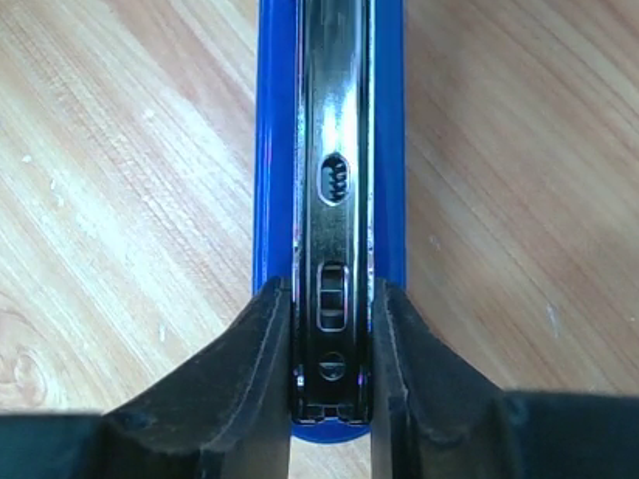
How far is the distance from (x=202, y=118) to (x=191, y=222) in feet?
0.09

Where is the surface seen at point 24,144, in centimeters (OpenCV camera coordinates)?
(-8.6, -2.8, 19.3)

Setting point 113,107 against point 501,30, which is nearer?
point 501,30

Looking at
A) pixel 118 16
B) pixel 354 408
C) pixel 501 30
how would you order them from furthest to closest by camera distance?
pixel 118 16
pixel 501 30
pixel 354 408

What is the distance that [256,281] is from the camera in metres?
0.15

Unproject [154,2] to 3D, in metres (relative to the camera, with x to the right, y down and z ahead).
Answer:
(-0.045, -0.064, 0.179)

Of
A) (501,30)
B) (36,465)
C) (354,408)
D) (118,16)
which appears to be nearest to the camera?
(36,465)

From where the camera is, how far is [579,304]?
0.16 metres

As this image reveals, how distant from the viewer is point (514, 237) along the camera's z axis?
0.16 meters

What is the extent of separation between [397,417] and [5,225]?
161 millimetres

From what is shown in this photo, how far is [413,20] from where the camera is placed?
162 mm

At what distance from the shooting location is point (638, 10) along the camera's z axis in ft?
0.49

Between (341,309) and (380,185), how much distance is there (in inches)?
1.06

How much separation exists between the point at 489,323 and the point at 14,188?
14.0cm

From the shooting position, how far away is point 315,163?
0.446 feet

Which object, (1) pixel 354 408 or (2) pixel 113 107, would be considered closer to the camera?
(1) pixel 354 408

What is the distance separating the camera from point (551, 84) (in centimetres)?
15.5

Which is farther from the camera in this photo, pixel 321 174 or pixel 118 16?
pixel 118 16

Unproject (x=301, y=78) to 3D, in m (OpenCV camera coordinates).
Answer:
(-0.004, -0.033, 0.136)

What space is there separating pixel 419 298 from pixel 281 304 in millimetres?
52

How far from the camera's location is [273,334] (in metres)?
0.11

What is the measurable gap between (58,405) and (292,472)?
7.3cm

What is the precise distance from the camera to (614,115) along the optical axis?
0.499 ft
